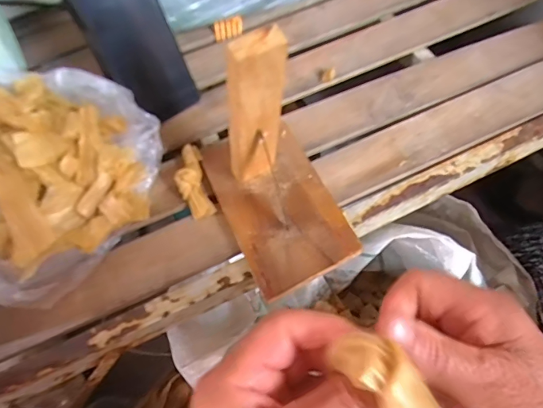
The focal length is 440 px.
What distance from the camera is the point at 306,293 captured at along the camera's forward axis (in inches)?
20.62

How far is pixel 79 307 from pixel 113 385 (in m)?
0.368

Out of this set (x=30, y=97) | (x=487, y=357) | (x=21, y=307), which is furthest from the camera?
(x=30, y=97)

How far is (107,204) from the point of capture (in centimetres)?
40.3

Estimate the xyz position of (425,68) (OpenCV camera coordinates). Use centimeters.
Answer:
(18.0, -15.9, 51.1)

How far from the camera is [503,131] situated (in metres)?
0.464

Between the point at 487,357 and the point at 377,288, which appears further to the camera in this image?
the point at 377,288

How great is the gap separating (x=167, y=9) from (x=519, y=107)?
424 mm

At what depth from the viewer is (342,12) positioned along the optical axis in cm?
57.0

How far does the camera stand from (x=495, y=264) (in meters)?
0.497

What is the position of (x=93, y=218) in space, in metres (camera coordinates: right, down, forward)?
(-0.168, 0.013, 0.412)

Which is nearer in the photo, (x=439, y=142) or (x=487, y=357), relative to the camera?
(x=487, y=357)

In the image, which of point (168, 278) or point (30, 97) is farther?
point (30, 97)

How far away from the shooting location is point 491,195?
79.3cm

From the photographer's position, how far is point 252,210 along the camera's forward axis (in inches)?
16.51

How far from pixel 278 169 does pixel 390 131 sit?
132mm

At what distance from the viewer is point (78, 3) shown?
1.296 feet

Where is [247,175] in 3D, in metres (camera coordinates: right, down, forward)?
(-0.024, -0.028, 0.434)

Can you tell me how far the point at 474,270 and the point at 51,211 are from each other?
405mm

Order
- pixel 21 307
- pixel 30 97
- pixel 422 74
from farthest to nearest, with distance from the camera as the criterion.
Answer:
1. pixel 422 74
2. pixel 30 97
3. pixel 21 307

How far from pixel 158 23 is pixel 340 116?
21.2cm

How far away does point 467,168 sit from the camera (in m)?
0.444

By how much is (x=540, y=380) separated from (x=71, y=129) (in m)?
0.426
